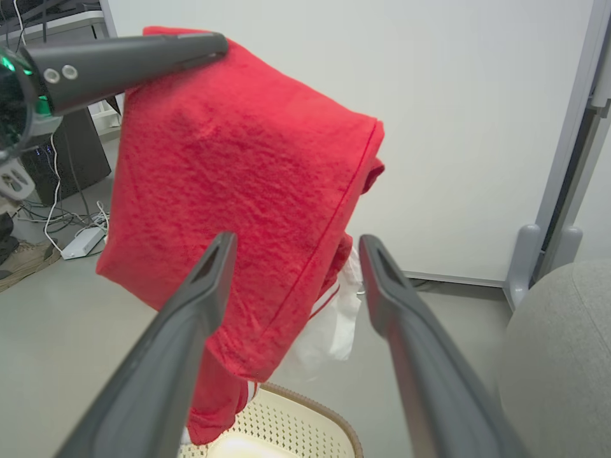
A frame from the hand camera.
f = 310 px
Pick the nearer of point <533, 289> and point <102, 186>. Reply in plain English.
Point <533, 289> is closest.

Pick the nearer of point <531, 116> and point <256, 199>. Reply in plain English.
Point <256, 199> is closest.

Pick the nearer of point <496, 156> and point <267, 213>. Reply in plain English.
Point <267, 213> is closest.

Depth to point <569, 245>, please. In inches, please. A rough figure will do. Reply in plain English.
26 inches or so.

Measure how far point <102, 186> and point <267, 213> are from each other. In inches, please. A rough figure will do. Reply in plain English.
Straight line: 84 inches.

